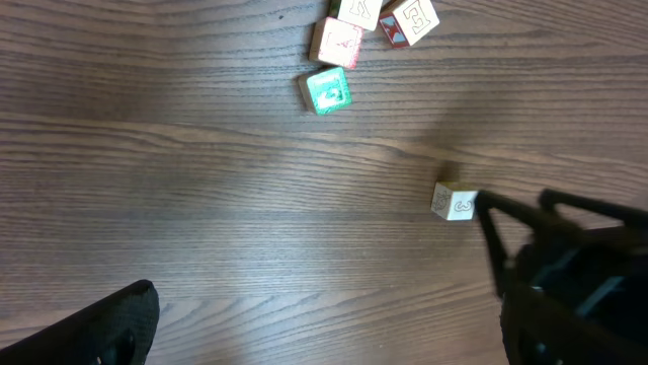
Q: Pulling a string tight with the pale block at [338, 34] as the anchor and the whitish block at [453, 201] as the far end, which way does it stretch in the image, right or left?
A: right
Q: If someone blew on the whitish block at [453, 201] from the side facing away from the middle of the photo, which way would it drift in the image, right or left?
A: left
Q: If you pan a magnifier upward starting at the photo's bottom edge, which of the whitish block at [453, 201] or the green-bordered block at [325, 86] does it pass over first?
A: the whitish block
